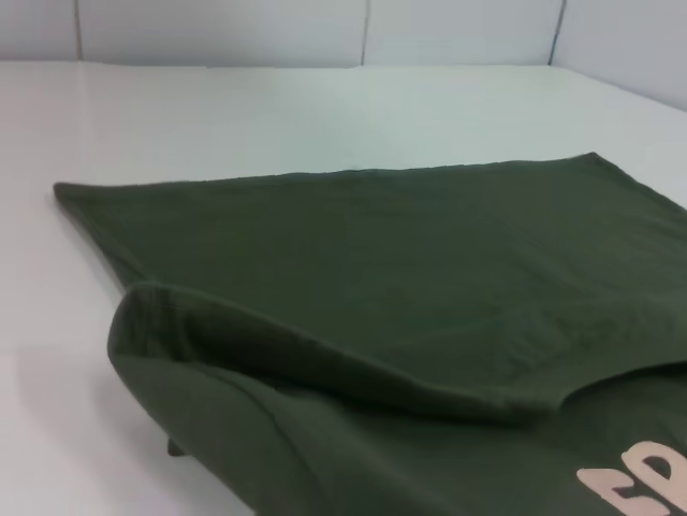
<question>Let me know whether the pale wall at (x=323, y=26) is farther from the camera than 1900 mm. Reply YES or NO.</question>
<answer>NO</answer>
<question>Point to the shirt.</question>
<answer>(x=323, y=367)</answer>
